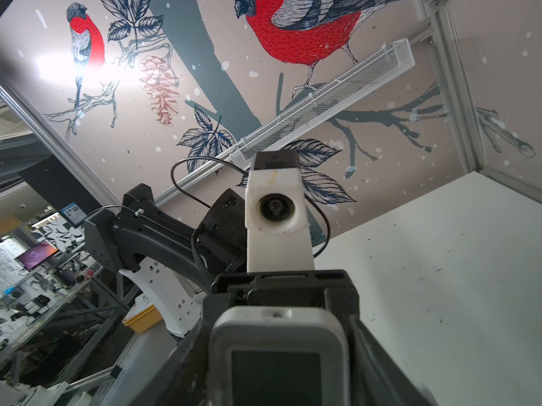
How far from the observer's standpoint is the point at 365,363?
0.240 feet

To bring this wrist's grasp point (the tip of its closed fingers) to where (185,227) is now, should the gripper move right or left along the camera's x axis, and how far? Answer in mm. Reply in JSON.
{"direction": "left", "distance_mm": 124}

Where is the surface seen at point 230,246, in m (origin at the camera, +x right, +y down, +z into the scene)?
(-0.040, 0.041, 0.235)

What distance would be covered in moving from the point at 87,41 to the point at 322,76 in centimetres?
62.1

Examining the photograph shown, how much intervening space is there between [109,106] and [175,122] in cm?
19.3

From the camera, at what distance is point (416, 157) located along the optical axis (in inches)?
24.88

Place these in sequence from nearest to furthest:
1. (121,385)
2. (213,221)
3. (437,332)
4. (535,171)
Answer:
1. (213,221)
2. (437,332)
3. (535,171)
4. (121,385)

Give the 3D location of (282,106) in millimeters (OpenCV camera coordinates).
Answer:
(33, -248, 625)

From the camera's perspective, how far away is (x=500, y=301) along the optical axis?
33.5 cm

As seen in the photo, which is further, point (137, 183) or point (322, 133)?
point (137, 183)

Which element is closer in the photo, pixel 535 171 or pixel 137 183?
pixel 535 171

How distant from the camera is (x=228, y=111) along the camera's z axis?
2.119 ft

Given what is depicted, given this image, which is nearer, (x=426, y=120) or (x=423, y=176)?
(x=426, y=120)

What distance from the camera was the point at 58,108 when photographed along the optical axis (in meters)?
0.696

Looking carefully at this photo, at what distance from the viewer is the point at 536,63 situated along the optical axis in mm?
355

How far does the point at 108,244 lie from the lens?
0.332m

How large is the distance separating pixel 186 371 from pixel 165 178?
76.2 centimetres

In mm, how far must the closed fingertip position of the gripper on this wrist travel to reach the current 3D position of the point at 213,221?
153

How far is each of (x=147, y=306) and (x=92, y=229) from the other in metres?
0.667

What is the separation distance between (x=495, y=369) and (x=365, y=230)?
37.4cm

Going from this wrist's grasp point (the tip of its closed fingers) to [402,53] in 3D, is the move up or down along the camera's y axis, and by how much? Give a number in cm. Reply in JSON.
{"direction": "up", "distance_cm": 34.0}

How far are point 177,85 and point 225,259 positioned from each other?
0.568 meters

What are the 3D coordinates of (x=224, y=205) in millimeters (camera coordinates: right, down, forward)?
(-47, 2, 235)

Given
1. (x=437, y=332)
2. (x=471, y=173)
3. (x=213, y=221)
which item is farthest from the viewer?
(x=471, y=173)

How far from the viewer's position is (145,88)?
0.646 m

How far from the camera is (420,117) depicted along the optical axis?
59.0cm

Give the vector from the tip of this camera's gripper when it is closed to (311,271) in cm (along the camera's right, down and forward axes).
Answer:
(2.1, -1.2, 3.8)
